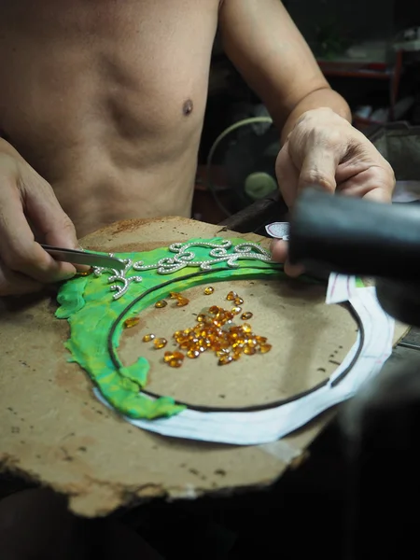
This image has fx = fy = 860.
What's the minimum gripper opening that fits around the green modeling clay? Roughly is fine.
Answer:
144 millimeters.
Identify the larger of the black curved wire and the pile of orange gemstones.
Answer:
The black curved wire.
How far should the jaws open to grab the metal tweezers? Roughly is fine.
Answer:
9 millimeters.
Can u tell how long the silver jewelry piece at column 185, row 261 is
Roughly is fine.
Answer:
126 millimeters.
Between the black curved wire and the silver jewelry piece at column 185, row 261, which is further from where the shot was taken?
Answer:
The silver jewelry piece.
